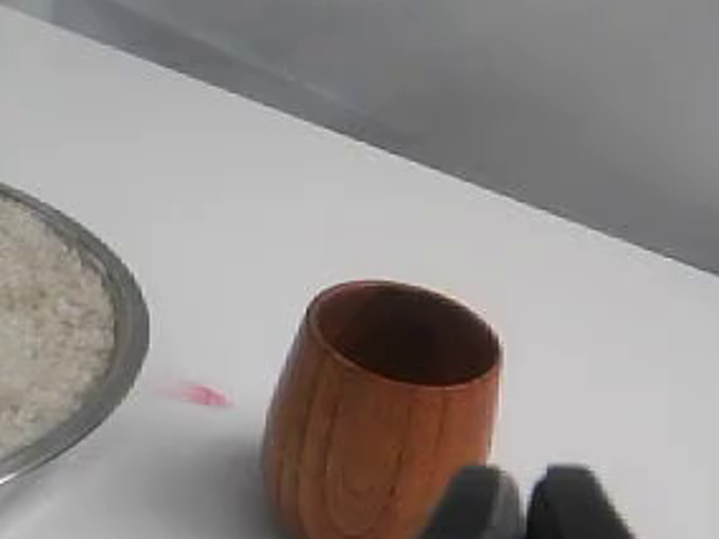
depth of pixel (634,79) ... 31.3 inches
depth of pixel (201,449) ... 18.2 inches
depth of pixel (337,479) ... 15.3 inches
depth of pixel (444,41) ... 33.1 inches
